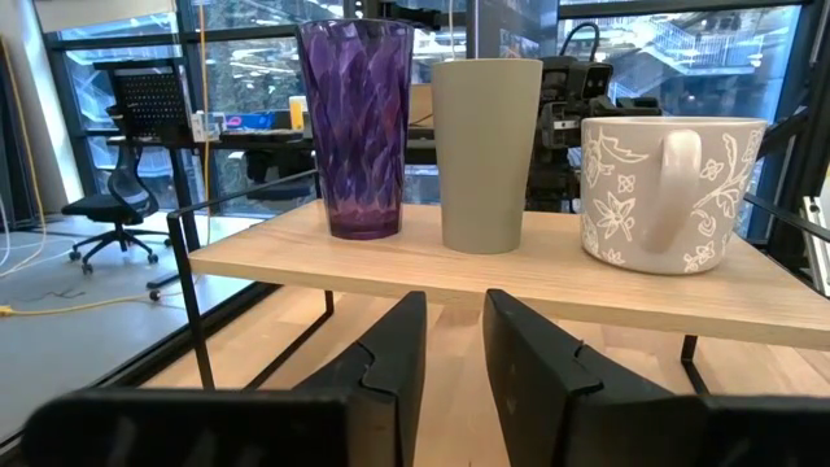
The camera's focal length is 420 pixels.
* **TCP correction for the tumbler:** Left: 2.2 inches and up: 1.0 inches.
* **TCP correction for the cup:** Right: 1.4 inches and up: 0.4 inches.
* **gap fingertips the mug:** 6.9 inches.
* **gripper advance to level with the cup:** 7.4 inches.
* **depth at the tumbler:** 12.2 inches.
